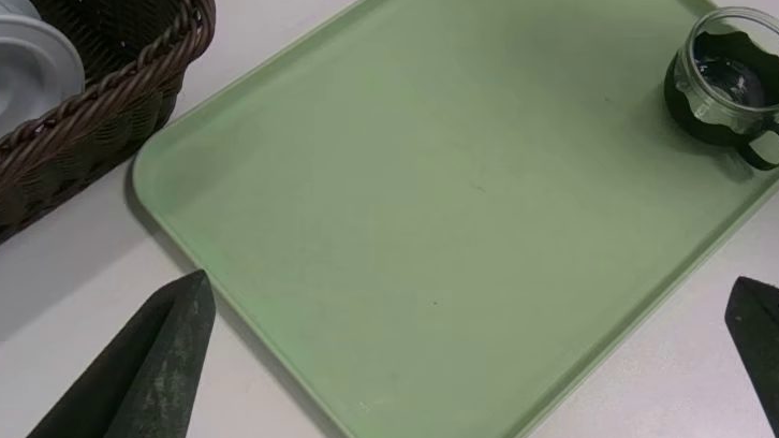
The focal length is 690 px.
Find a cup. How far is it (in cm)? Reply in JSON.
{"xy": [739, 67], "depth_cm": 44.5}
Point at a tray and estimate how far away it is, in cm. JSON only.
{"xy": [443, 204], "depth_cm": 41.5}
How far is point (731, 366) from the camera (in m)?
0.398
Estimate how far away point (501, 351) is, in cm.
38.8
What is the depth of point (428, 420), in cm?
37.1
